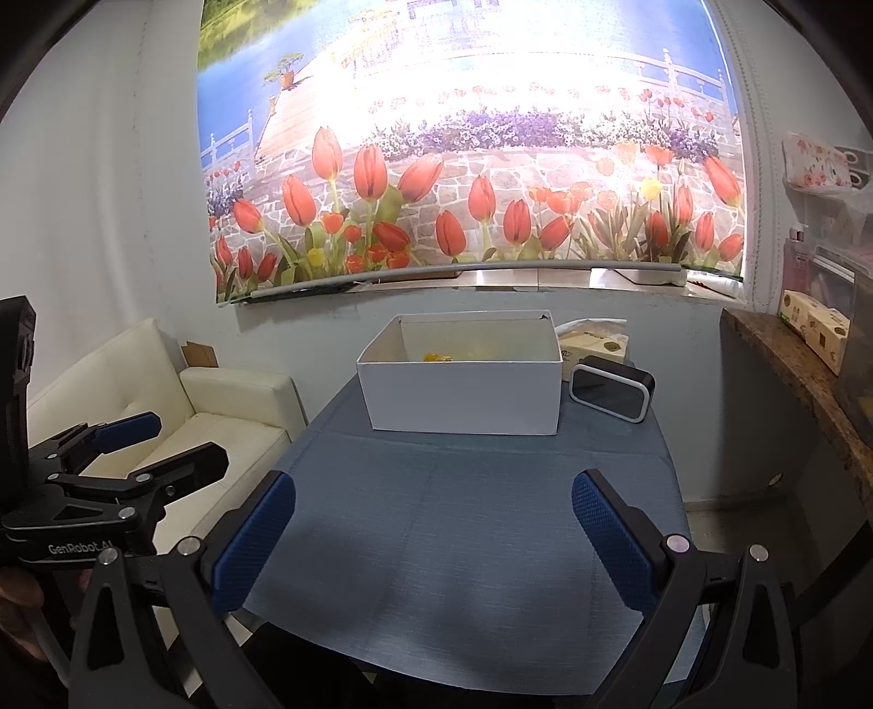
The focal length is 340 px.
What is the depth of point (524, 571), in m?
0.288
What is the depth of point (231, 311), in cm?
99.9
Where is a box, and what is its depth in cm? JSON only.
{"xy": [501, 377], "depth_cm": 43.2}
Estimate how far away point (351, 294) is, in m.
0.835
